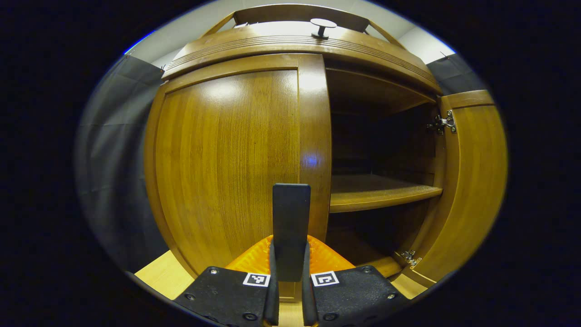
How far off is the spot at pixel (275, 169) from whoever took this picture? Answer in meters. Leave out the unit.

0.156

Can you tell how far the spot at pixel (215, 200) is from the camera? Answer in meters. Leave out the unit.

0.158

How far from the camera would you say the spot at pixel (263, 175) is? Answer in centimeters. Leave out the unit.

15.7

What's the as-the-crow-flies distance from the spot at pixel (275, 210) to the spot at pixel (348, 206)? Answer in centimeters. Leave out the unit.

11.2

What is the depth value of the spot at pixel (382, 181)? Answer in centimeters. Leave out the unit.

31.9

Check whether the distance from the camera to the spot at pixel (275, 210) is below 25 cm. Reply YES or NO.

YES

